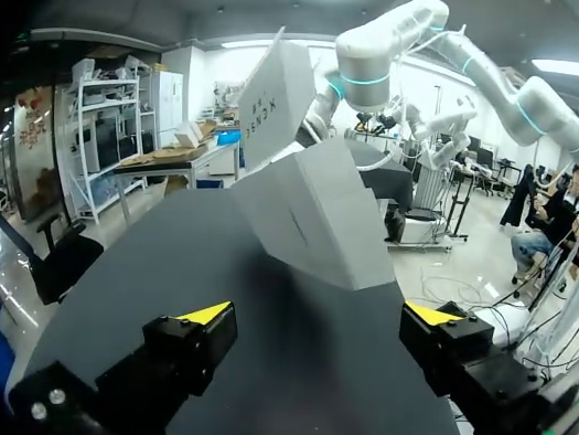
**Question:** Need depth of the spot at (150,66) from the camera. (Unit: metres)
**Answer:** approx. 2.515 metres

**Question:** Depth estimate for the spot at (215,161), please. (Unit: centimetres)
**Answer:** approx. 351.9 centimetres

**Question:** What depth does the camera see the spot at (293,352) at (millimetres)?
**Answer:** approx. 278 millimetres

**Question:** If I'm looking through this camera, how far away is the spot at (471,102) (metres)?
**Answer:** approx. 0.944 metres

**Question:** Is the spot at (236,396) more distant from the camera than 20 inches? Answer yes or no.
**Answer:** no

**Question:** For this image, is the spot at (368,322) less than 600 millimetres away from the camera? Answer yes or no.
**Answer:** yes

